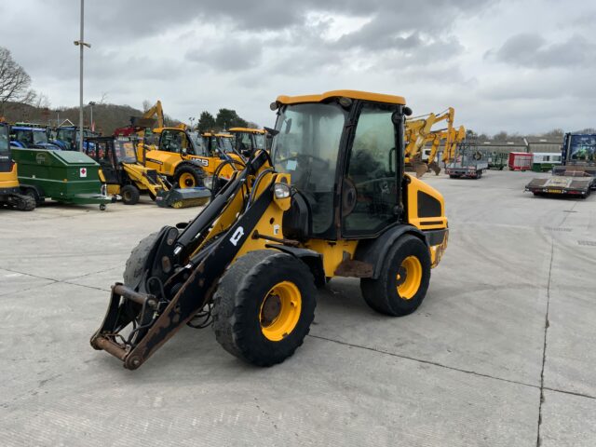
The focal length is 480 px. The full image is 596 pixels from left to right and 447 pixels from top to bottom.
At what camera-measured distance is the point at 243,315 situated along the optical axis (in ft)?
10.9

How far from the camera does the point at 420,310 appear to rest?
525 cm

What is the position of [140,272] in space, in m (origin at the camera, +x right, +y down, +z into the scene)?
(-1.28, 0.40, 3.87)

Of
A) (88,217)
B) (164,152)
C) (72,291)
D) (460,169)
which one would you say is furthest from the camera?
(460,169)

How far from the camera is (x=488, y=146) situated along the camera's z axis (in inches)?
3063

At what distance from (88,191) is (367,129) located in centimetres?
1059

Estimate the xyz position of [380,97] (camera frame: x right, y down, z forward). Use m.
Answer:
(0.79, -1.21, 4.55)

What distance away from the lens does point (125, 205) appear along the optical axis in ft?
47.4

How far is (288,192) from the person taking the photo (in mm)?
4020

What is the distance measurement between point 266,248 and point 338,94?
5.02 feet

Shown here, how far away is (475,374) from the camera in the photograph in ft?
12.3

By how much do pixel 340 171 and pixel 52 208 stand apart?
1125 centimetres

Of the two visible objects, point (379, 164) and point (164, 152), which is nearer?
point (379, 164)

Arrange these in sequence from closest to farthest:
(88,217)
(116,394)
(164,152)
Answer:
1. (116,394)
2. (88,217)
3. (164,152)

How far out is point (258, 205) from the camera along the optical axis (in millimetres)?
3941

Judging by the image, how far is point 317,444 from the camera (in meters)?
2.79

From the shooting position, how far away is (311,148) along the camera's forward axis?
452 centimetres

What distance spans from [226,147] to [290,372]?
16622mm

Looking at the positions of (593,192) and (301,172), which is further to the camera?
(593,192)

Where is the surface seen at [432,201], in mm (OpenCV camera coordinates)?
(1577, -257, 5574)

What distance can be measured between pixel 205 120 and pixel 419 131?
5525 centimetres

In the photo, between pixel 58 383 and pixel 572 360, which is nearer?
pixel 58 383

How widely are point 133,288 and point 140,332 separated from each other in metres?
0.49
